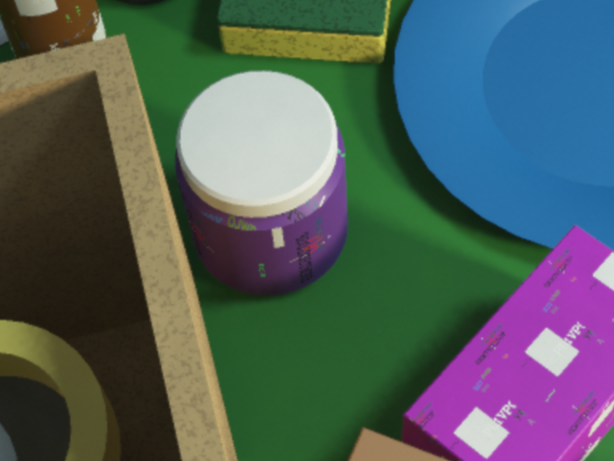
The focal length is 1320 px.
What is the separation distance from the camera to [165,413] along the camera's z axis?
67.1cm

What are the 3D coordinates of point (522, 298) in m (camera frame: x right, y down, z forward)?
(0.100, 0.032, 0.612)

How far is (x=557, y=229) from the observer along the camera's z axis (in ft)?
2.291

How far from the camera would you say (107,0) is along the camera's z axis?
80.9 cm

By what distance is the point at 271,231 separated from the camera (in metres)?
0.638

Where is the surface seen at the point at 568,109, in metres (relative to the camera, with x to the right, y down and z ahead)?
(0.148, -0.068, 0.747)

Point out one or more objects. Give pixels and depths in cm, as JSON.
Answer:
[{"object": "plate", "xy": [611, 80], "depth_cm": 75.6}, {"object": "sponge", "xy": [306, 0], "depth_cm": 76.0}]

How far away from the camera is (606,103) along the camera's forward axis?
2.455 feet

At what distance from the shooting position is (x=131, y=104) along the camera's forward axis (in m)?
0.501

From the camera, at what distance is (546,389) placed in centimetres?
58.9

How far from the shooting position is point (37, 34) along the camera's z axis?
2.318ft
